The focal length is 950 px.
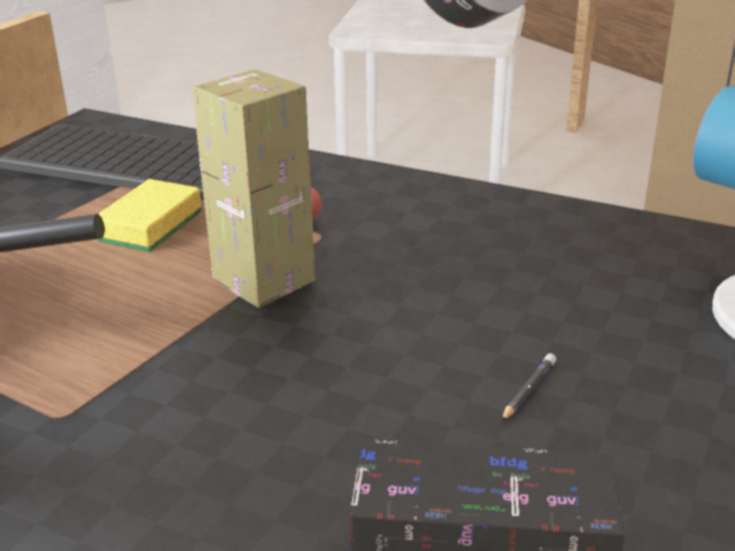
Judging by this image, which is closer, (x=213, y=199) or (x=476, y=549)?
(x=476, y=549)

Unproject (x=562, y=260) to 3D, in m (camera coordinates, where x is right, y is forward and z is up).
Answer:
(0.200, 0.972, 0.016)

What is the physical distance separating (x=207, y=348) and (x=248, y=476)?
176 mm

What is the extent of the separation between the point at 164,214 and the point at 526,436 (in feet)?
1.560

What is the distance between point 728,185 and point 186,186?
0.574 m

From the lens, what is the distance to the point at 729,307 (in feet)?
2.836

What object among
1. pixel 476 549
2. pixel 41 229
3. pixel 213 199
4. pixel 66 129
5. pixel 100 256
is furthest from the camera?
pixel 66 129

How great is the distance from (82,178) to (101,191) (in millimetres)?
39

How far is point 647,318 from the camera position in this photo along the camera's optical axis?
0.875 meters

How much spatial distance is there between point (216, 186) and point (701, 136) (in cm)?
46.3

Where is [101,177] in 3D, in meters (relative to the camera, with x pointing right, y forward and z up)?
(-0.320, 1.139, 0.118)

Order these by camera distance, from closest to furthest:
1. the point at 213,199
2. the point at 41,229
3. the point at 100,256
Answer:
the point at 41,229 < the point at 213,199 < the point at 100,256

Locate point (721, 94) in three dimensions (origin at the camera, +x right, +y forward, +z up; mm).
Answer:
(340, 909, 174)

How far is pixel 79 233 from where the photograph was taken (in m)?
0.787

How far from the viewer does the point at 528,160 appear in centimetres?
271.9

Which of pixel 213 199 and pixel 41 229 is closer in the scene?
pixel 41 229

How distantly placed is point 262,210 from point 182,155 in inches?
14.32

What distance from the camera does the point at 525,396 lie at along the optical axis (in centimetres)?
76.7

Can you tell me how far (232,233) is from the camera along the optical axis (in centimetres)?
88.0

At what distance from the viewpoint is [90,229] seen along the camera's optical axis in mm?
784

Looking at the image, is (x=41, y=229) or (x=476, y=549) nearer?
(x=476, y=549)

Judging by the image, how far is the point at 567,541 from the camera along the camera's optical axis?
574 millimetres

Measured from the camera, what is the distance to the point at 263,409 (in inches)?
30.13
